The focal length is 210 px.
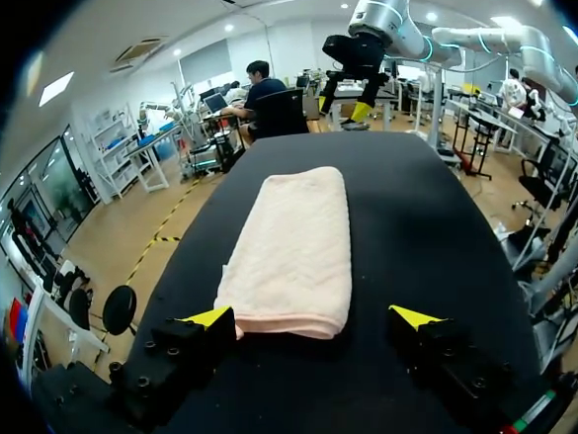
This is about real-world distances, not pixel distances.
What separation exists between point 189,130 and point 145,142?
66.5 centimetres

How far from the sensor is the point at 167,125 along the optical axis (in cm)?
256.4

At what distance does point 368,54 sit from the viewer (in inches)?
10.25

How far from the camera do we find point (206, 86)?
13.346 ft

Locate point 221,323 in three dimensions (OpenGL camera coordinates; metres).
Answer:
(-0.034, -0.051, -0.089)

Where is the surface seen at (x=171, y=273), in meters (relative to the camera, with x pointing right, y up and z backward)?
(-0.233, -0.105, -0.353)

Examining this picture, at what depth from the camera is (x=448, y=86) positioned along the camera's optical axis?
10.231 ft

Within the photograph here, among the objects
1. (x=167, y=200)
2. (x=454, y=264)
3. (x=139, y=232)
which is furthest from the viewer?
(x=167, y=200)

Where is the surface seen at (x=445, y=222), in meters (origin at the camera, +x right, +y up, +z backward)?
(0.302, -0.007, -0.325)

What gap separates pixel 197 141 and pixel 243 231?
2.58m

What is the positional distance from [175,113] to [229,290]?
262.4 centimetres

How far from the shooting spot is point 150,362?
0.156 ft

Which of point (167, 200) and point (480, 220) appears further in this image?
point (167, 200)

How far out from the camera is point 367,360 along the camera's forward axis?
0.19m

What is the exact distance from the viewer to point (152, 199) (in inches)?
94.97

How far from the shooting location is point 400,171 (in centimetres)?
48.3

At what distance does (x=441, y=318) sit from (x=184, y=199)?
8.008 feet

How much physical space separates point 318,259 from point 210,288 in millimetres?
182

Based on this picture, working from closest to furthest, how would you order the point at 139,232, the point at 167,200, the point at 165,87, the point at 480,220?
the point at 480,220 < the point at 139,232 < the point at 167,200 < the point at 165,87

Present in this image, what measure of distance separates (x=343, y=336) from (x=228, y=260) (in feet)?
0.75

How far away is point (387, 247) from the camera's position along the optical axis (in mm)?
312

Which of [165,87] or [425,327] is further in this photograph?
[165,87]
